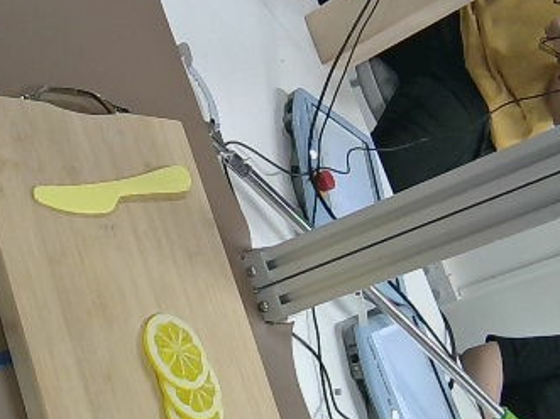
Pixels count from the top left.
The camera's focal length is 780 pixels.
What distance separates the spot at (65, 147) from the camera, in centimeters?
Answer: I'd estimate 54.2 cm.
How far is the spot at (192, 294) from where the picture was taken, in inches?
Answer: 23.6 in.
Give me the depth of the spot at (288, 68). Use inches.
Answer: It's roughly 48.3 in from the lens.
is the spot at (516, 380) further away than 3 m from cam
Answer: no
